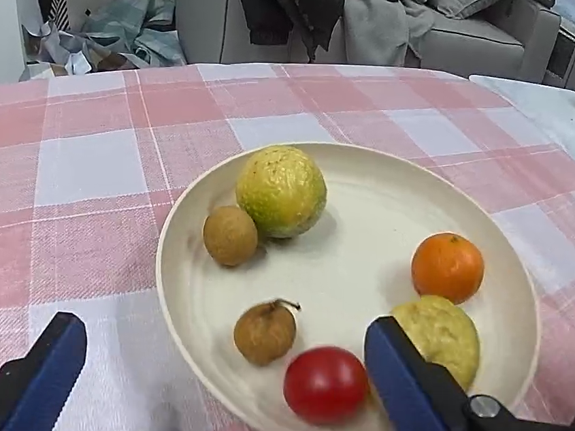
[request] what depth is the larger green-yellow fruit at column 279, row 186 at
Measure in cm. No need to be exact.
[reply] 21 cm
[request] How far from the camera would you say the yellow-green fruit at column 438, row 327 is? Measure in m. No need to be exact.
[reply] 0.14 m
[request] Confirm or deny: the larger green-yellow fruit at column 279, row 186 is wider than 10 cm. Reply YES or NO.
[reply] NO
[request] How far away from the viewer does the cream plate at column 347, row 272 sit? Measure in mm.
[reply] 221 mm
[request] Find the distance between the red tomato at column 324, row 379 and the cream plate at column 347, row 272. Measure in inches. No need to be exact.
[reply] 3 in
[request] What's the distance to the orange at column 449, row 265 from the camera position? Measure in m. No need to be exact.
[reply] 0.19 m
